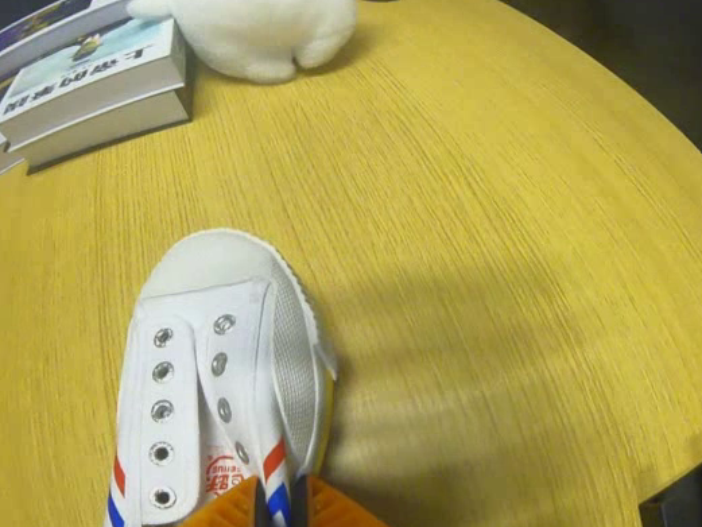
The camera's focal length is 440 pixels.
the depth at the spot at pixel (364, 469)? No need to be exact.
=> Looks like 0.19m.
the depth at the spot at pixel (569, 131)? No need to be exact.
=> Looks like 0.29m.
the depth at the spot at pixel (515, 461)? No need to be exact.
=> Looks like 0.18m.
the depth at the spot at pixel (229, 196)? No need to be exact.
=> Looks like 0.28m.
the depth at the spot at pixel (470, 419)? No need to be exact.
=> Looks like 0.20m.
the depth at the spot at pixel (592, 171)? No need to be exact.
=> Looks like 0.27m.
